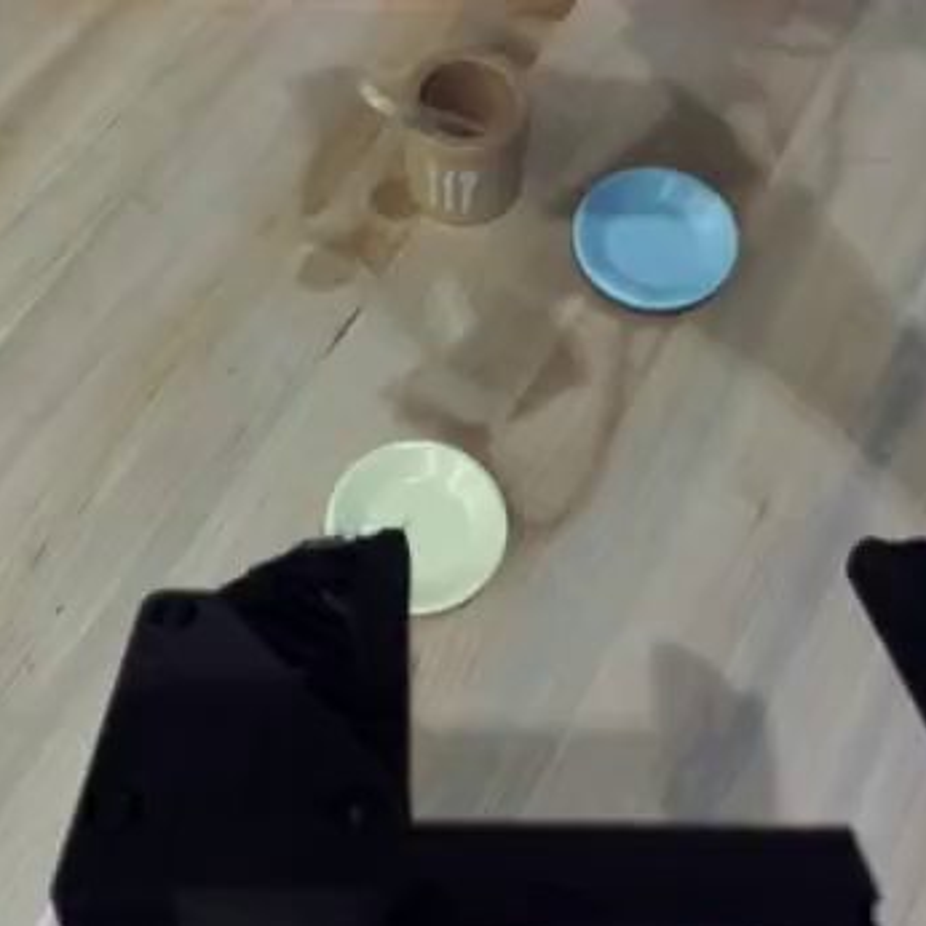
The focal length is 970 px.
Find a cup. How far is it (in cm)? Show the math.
Location: (464, 137)
Edge pixels: (467, 52), (467, 223)
Apparent size = 223 - 52 = 171 px
Real size ≈ 7.7 cm
Depth = focal length · real size / apparent size = 970 · 7.7 / 171 = 43.7 cm
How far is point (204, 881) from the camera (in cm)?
9.8
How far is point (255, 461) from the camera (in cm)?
44.7
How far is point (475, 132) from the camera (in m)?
0.48
